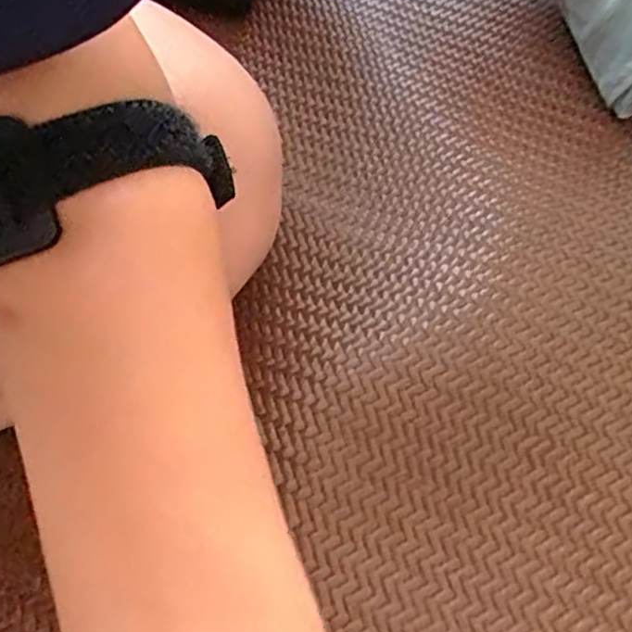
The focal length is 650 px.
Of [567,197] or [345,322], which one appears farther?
[567,197]

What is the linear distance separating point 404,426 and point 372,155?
156 mm

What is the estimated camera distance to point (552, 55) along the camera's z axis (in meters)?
0.389

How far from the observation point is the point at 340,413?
0.264m

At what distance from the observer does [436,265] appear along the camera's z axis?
0.994ft

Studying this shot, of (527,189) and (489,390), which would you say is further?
(527,189)

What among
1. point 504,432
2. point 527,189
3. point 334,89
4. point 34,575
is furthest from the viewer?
point 334,89

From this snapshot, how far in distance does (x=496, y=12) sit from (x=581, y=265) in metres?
0.206

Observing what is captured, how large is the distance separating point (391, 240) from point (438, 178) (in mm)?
47

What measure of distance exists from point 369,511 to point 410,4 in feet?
1.059

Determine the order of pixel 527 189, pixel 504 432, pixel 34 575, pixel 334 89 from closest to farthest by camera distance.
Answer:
pixel 34 575 → pixel 504 432 → pixel 527 189 → pixel 334 89

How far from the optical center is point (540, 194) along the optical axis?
32.8 cm

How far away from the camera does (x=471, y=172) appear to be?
333 millimetres

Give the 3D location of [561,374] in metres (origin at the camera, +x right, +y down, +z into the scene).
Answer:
(0.107, 0.025, 0.278)

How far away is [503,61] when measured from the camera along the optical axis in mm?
389

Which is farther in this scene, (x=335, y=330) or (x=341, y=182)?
(x=341, y=182)

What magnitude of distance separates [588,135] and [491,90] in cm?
6.3

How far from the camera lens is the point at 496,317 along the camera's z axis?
11.23 inches

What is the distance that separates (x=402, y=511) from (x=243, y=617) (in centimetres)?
13.0

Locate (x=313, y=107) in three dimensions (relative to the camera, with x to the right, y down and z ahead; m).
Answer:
(-0.001, -0.118, 0.365)

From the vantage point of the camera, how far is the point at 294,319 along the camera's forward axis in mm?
295

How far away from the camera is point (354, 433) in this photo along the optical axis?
261 mm

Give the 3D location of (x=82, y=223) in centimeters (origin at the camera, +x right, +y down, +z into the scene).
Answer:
(-5.7, -2.3, 16.1)
